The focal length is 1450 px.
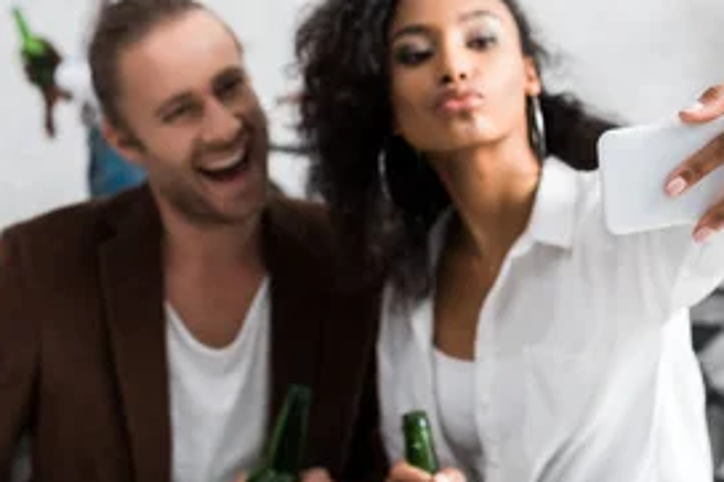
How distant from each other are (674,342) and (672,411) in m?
0.07

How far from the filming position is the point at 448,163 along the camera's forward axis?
1591mm

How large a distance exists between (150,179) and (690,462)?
0.70m

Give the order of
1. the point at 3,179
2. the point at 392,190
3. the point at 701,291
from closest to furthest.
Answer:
the point at 701,291 → the point at 392,190 → the point at 3,179

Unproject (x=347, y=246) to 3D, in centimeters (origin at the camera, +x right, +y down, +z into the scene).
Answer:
(-2, 1, 167)

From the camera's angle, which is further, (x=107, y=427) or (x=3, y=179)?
(x=3, y=179)

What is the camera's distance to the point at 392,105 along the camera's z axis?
1591 millimetres

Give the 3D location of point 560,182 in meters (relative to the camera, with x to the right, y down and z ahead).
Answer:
(0.21, -0.06, 1.53)

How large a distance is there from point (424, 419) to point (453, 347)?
151 mm

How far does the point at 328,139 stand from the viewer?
5.40 feet

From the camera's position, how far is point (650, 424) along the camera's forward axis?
148cm

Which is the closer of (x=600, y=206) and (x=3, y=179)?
(x=600, y=206)

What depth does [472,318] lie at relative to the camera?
1587 millimetres

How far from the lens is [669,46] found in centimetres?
433

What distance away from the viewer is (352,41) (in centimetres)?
159

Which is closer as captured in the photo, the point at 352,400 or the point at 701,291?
the point at 701,291

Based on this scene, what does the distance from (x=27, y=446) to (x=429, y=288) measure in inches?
24.2

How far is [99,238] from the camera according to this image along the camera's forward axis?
1754 mm

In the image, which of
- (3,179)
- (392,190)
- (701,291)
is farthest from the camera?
(3,179)

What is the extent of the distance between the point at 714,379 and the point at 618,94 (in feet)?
4.51

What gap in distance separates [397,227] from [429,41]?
0.71 ft

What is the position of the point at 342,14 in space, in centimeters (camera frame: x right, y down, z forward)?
(-2, -25, 160)

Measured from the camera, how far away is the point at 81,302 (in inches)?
66.7
